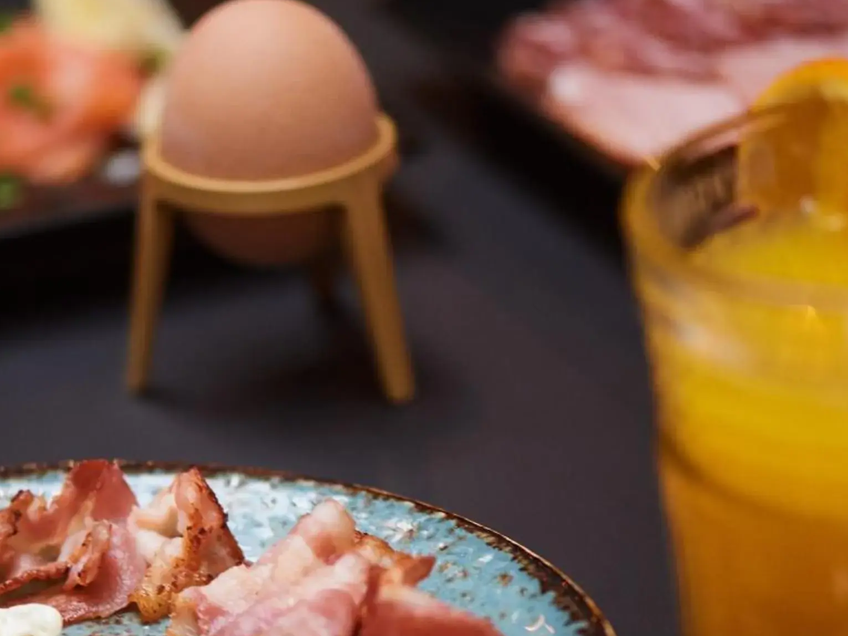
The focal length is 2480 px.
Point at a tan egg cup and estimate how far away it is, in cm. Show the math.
Pixel: (278, 201)
Edge pixels: (138, 231), (387, 254)
Size in the image = sqrt((387 - 138)^2 + (254 - 231)^2) = 250 px
Real size: about 5.7 cm
Depth = focal length * real size / size in the image = 2480 * 5.7 / 250 = 56.5 cm
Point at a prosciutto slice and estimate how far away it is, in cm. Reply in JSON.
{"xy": [291, 604], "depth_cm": 45.7}
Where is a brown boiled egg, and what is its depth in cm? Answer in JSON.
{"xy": [266, 114], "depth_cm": 54.8}
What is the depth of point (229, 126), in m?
0.549
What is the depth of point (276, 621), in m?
0.455
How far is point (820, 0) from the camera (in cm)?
76.4
